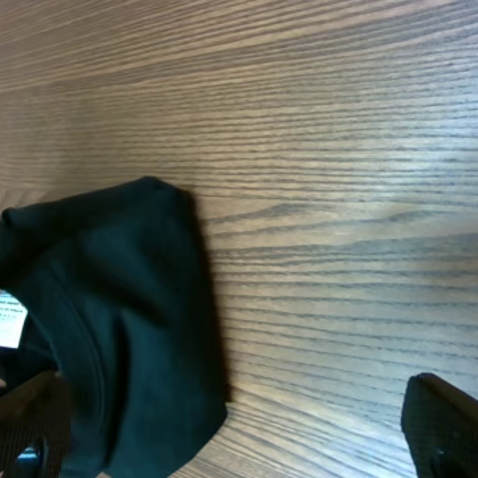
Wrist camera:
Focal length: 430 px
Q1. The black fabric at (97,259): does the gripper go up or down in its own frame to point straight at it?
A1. down

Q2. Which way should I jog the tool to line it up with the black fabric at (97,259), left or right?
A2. left

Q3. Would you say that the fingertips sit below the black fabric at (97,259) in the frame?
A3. yes

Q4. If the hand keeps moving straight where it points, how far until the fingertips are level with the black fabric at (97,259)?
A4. 16.1 cm

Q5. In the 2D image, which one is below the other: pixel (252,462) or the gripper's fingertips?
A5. pixel (252,462)

